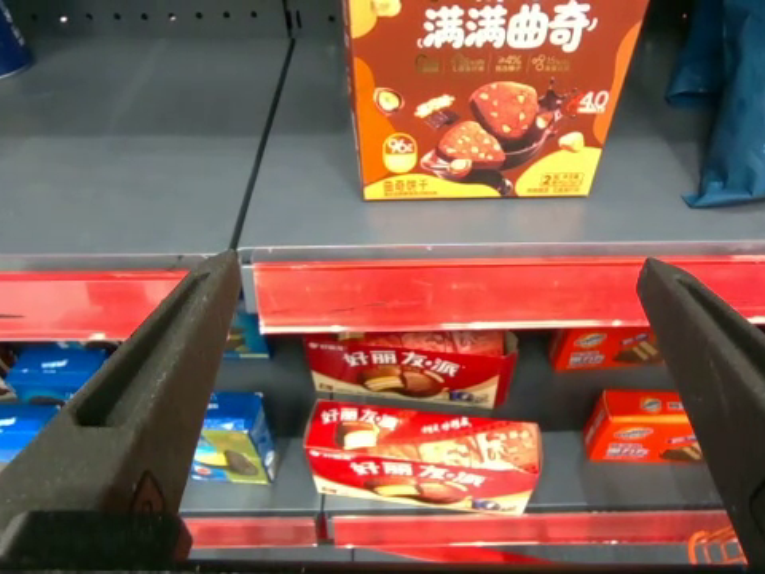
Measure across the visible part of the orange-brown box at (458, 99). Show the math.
Physical span ≈ 13.4 cm
Opposite edges: (353, 99), (617, 99)
Span in the image = 617 - 353 = 264 px
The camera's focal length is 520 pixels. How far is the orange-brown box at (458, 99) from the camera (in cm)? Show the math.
Distance from the camera = focal length · physical span / span in the image = 520 · 13.4 / 264 = 26.4 cm
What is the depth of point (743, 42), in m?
0.287
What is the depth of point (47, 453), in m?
0.070
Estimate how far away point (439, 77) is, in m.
0.254
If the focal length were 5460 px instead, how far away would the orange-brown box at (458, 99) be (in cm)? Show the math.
Distance from the camera = focal length · physical span / span in the image = 5460 · 13.4 / 264 = 277.1 cm
